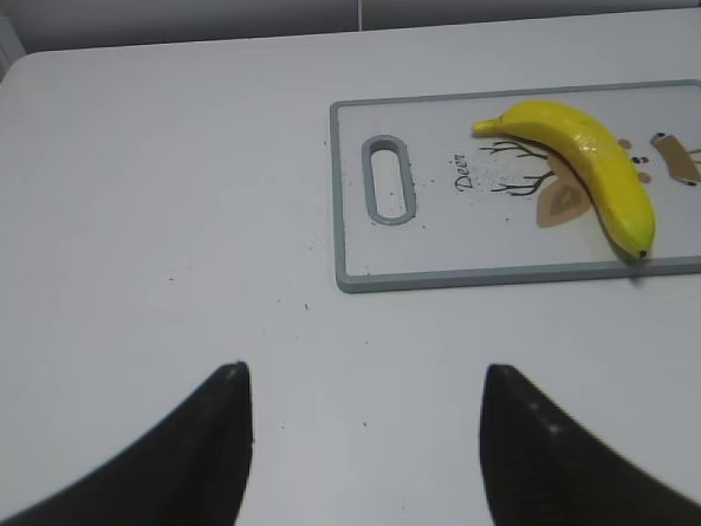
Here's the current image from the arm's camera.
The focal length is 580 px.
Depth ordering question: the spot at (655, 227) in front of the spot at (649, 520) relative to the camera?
no

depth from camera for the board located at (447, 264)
42.5 cm

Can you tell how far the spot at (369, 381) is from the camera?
37.4 cm

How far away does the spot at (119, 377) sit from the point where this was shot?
38.5 cm

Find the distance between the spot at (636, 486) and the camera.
7.6 cm

